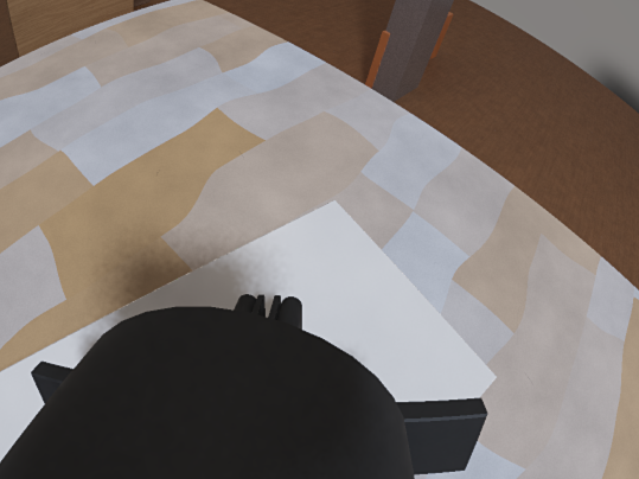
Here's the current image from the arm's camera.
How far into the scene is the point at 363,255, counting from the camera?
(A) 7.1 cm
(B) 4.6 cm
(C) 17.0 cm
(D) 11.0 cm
C
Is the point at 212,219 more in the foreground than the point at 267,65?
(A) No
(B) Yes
B
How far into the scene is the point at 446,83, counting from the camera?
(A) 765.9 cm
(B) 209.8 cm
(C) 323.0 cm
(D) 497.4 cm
B
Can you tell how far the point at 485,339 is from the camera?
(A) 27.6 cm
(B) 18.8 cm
B
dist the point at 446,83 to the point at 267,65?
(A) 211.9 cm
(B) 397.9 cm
A
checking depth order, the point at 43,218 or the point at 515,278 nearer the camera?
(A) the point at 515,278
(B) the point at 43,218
B
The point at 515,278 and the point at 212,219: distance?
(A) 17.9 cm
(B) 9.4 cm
A
